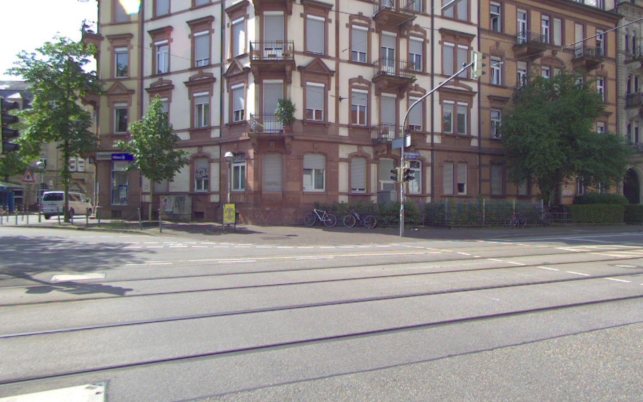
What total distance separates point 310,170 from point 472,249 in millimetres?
12487

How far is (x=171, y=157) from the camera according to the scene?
23.0 m

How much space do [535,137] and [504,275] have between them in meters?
18.0

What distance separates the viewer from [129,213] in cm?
2734

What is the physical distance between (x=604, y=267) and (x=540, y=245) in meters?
4.36

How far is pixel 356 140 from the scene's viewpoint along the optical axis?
80.5 ft

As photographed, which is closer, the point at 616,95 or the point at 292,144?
the point at 292,144

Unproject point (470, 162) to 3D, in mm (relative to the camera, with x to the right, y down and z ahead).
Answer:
(9833, -2460, 28319)

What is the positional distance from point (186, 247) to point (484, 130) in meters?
23.4

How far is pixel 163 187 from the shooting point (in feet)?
88.1

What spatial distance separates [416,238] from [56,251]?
12.1 meters

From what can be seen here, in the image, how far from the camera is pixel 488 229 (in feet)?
66.9

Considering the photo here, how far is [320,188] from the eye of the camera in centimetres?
2373

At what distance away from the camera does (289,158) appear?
22675mm

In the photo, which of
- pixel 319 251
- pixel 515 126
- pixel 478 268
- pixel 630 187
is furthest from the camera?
pixel 630 187

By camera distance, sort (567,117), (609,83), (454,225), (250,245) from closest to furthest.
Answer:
1. (250,245)
2. (454,225)
3. (567,117)
4. (609,83)

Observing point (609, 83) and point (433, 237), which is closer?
point (433, 237)

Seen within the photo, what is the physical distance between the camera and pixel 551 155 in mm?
23827

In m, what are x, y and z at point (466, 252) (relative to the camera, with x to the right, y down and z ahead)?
(3.96, 1.35, 11.80)

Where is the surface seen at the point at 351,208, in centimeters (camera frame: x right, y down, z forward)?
(155, 36, 2223)

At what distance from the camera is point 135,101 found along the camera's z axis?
27295mm

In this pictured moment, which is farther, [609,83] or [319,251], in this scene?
[609,83]

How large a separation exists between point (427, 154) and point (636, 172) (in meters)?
22.3
